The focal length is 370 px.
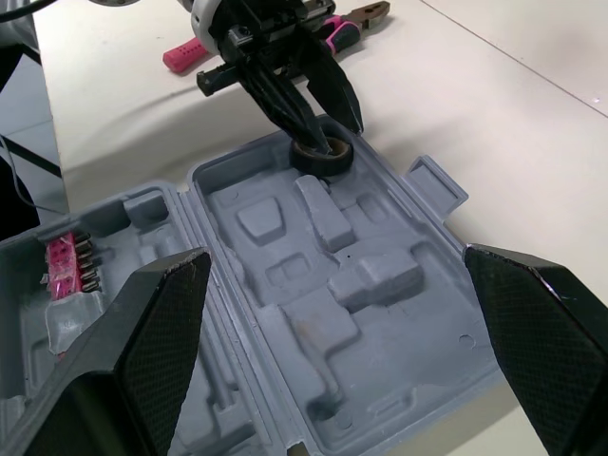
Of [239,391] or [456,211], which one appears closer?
[239,391]

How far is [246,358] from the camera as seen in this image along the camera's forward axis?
0.18 meters

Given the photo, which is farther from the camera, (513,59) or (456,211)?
(513,59)

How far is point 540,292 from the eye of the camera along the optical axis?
7.0cm

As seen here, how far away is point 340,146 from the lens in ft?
0.84

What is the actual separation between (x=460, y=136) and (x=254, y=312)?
200 mm

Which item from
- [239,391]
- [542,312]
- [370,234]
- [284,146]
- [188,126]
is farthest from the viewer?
[188,126]

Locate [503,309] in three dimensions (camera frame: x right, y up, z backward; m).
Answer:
(0.044, -0.018, -0.083)

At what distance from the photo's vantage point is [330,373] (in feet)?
0.59

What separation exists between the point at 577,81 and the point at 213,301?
1.123ft

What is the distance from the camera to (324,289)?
0.21 m

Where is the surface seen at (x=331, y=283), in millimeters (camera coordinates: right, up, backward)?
(13, -29, -205)

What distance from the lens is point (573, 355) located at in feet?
0.20

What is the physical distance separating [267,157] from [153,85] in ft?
0.53

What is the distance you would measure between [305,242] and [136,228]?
113 millimetres

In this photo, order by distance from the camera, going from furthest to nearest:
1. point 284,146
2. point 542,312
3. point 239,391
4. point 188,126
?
point 188,126
point 284,146
point 239,391
point 542,312

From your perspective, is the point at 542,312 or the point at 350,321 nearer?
the point at 542,312

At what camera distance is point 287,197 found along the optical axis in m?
0.25

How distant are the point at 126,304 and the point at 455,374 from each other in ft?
0.52

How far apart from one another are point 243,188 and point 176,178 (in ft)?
0.19

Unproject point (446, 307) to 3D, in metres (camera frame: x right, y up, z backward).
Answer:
(0.075, -0.041, -0.199)

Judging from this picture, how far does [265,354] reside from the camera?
0.18 meters

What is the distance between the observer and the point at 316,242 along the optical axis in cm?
22.6
